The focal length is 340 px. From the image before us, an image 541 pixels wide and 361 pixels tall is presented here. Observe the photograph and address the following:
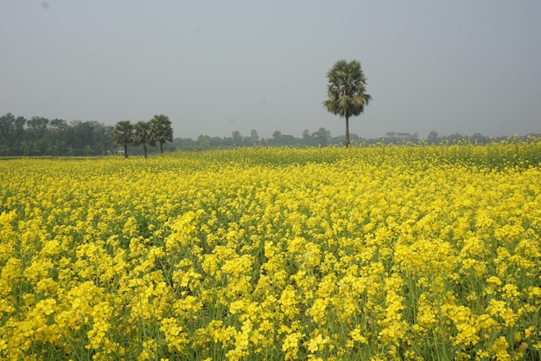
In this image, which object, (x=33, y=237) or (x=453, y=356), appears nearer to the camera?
(x=453, y=356)

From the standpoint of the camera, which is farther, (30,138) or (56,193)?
(30,138)

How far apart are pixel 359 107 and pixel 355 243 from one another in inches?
1193

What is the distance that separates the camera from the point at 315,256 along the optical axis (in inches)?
141

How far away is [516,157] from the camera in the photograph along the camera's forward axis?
50.3 feet

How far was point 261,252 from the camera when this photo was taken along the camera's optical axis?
620cm

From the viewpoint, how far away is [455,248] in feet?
15.4

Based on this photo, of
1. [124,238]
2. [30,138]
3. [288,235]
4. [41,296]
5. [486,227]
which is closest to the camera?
[41,296]

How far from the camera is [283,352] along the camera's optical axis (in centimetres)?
317

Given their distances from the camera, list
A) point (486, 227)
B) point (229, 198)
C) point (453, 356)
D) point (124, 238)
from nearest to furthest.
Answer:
point (453, 356), point (486, 227), point (124, 238), point (229, 198)

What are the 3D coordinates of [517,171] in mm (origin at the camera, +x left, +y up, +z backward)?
(-9266, 325, -12688)

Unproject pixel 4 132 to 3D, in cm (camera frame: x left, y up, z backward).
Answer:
(6209, 1131, -7894)

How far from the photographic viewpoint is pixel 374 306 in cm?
323

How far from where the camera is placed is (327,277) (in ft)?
11.5

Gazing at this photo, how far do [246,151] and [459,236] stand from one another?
2446cm

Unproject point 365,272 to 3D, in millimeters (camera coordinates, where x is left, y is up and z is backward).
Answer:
(-1026, -984, -3629)

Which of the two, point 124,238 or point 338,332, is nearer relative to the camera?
point 338,332

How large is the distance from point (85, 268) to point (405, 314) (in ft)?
12.7

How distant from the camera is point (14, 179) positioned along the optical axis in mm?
15102

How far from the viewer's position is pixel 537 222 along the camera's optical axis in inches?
196

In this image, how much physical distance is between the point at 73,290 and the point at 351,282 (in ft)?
7.86

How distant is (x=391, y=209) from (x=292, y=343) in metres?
4.91

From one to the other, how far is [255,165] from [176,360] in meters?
19.2
